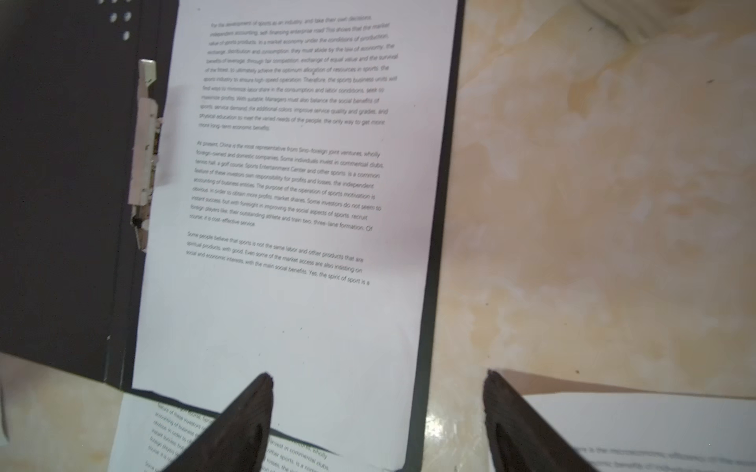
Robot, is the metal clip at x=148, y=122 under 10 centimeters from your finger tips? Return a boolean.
False
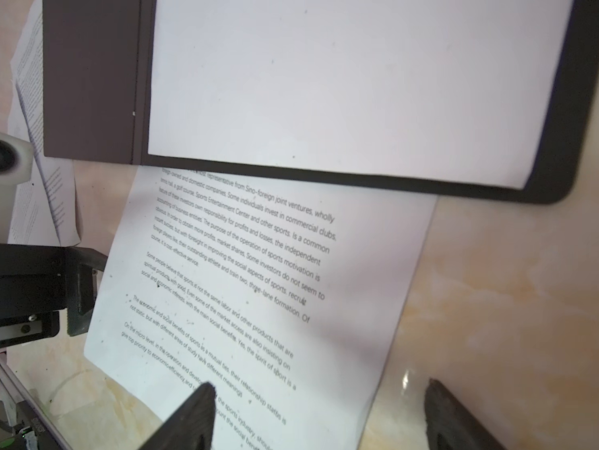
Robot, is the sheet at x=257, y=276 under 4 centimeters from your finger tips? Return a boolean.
False
